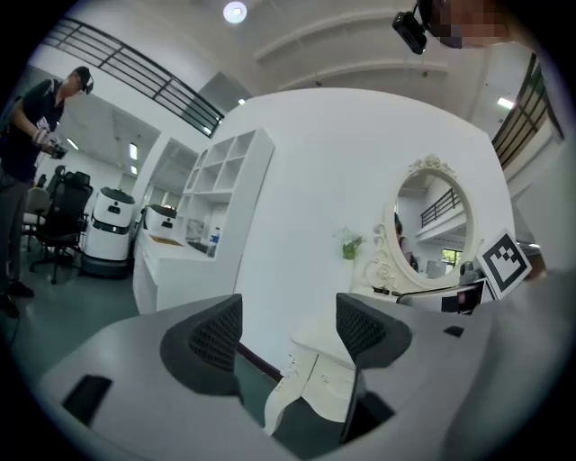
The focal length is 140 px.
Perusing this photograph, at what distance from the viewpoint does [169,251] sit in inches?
27.19

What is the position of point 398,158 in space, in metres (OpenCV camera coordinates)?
(0.665, -0.433, 0.647)

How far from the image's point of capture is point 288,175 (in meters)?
1.031

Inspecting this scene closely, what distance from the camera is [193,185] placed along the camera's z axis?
1210mm

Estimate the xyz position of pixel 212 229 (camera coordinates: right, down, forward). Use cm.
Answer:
(-82.1, -0.3, 134.0)

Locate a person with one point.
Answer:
[28,117]

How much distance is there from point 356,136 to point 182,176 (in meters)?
4.346

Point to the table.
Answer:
[316,374]

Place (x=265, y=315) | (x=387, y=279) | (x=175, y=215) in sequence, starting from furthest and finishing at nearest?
(x=175, y=215) > (x=265, y=315) > (x=387, y=279)

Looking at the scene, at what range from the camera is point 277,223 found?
0.961 metres

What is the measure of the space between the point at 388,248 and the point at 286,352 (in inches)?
33.81

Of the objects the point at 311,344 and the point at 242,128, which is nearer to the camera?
the point at 311,344

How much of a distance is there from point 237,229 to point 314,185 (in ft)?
2.105

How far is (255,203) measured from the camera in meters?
1.106

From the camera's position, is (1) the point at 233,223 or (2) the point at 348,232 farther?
(1) the point at 233,223

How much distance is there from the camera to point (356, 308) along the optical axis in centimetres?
6.4

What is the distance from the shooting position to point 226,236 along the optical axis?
89.7 cm

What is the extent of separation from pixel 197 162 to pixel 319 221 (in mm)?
1600

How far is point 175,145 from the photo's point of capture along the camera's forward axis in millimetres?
1961
